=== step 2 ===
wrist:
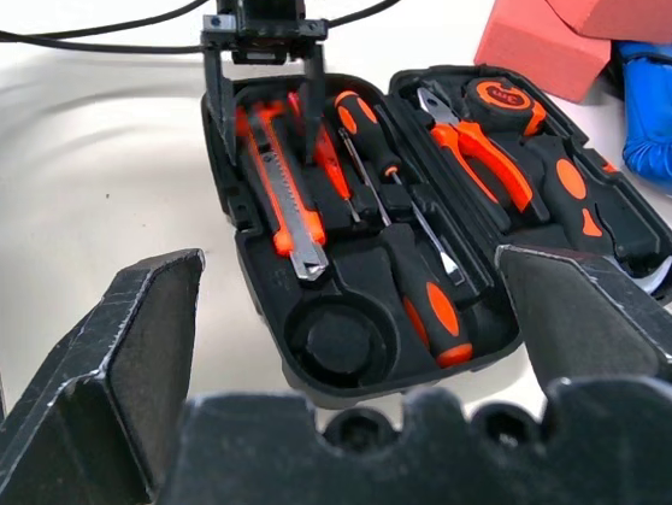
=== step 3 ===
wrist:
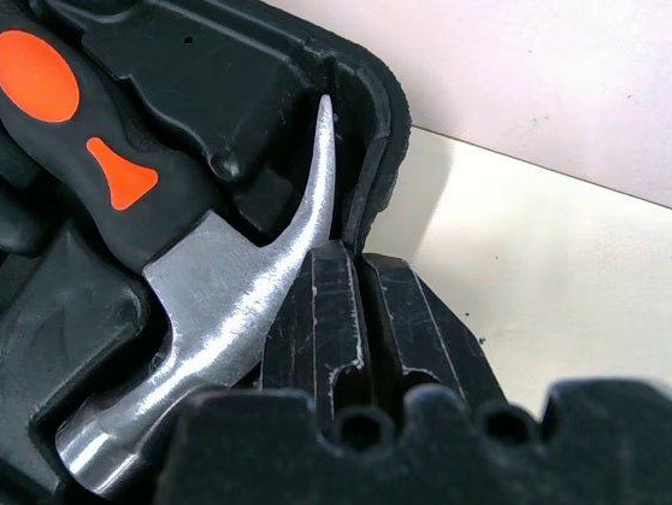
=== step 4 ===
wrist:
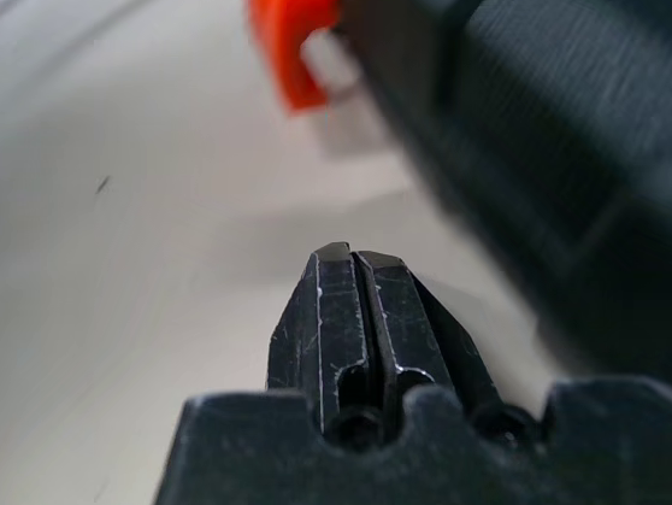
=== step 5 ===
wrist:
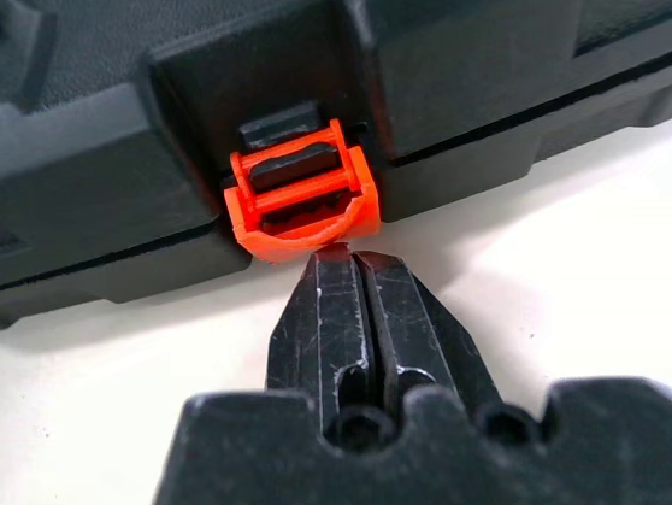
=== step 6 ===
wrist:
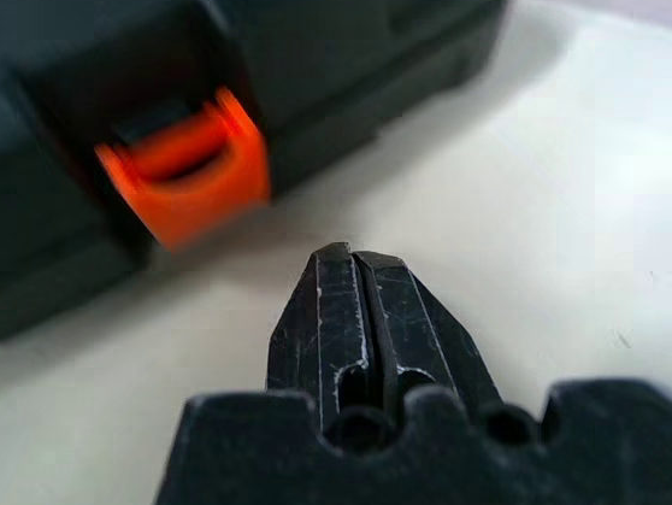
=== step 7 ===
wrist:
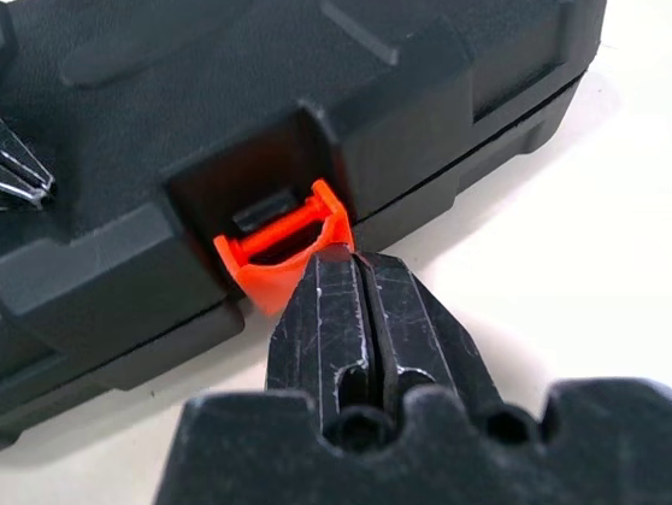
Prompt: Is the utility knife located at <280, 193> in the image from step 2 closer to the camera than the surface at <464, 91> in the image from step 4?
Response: no

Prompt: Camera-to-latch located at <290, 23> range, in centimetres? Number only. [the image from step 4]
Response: 9.8

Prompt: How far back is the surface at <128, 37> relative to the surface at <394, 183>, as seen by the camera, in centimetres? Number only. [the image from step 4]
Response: 6.1

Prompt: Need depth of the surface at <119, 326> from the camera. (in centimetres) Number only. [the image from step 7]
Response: 10.0

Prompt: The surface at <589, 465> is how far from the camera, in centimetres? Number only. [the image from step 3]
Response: 5.0

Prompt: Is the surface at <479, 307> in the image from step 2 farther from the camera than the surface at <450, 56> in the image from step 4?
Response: yes

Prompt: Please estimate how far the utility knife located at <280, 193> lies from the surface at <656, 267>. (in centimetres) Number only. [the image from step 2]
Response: 24.6

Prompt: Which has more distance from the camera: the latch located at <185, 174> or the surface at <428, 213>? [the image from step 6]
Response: surface at <428, 213>

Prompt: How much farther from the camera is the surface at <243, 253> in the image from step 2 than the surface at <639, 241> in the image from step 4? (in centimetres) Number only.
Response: 17.8

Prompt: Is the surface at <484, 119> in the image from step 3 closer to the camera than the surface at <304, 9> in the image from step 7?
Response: no

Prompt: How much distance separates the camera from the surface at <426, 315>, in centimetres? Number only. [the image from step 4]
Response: 7.8

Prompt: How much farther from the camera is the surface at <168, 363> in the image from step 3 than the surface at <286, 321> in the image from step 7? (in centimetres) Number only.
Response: 3.4

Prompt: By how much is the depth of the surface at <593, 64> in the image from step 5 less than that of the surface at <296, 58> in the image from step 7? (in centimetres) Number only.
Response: 2.1

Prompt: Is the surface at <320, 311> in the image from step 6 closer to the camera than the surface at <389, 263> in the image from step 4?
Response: yes

